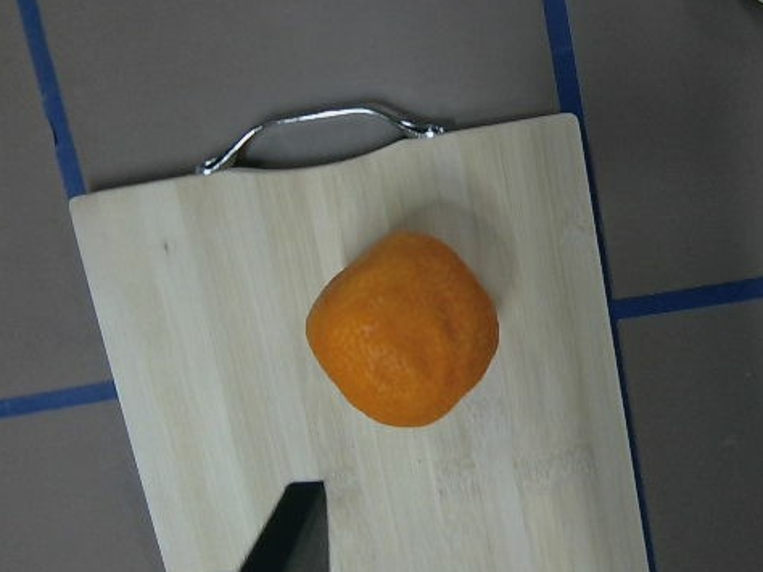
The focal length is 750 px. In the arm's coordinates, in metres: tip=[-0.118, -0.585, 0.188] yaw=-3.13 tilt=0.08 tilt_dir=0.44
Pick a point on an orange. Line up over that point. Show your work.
Orange: pixel (401, 326)
Where the gripper would land: (550, 299)
Offset right in the image ≈ -0.054 m
Offset up in the image ≈ 0.007 m (as if seen from straight overhead; perspective puts the point's pixel below the landing spot)
Image right, in the arm's axes = (cos(yaw), sin(yaw)) = (cos(-3.13), sin(-3.13)) = (-1.000, -0.012)
Image up, in the arm's axes = (-sin(yaw), cos(yaw)) = (0.012, -1.000)
Move = offset right × image right + offset up × image up = -0.054 × (-1.000, -0.012) + 0.007 × (0.012, -1.000) = (0.054, -0.006) m
Target = tip + move = (-0.118, -0.585) + (0.054, -0.006) = (-0.064, -0.591) m
Distance to move = √(0.054² + (-0.006)²) = 0.054 m
Lined up before moving (within 0.02 m)? 0.054 ≥ 0.02, so no
